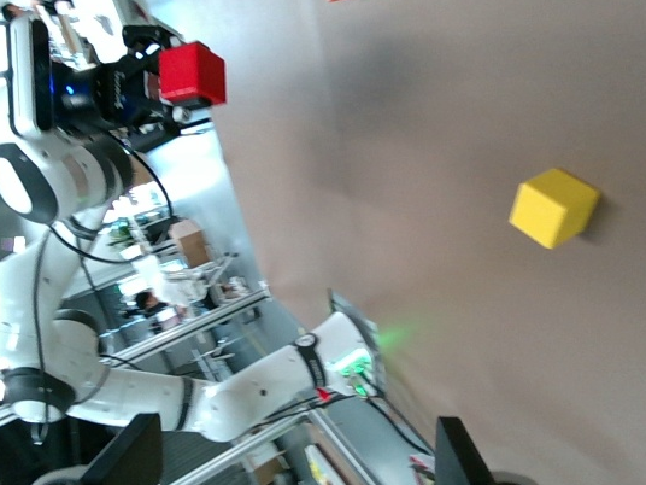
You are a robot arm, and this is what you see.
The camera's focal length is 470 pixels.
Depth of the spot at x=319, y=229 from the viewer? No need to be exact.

It's roughly 103 centimeters from the lens.

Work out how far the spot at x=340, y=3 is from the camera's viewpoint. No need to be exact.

Depth: 65 centimeters.

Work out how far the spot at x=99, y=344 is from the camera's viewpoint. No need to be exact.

79 centimeters, roughly.

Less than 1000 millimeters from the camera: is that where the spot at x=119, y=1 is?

no

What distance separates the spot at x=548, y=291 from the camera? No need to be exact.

51 centimeters, roughly.

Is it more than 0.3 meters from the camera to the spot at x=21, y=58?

yes

